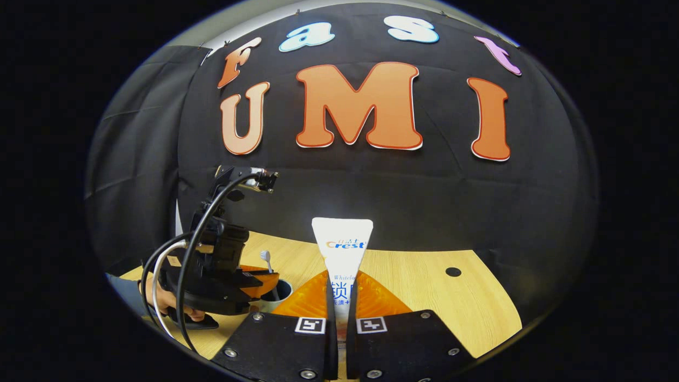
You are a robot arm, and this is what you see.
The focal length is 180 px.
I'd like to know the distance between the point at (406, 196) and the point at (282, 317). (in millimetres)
474 millimeters
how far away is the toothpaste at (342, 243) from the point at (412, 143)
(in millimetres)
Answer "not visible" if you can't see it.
391 millimeters
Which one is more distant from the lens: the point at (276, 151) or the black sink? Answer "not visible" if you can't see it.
not visible
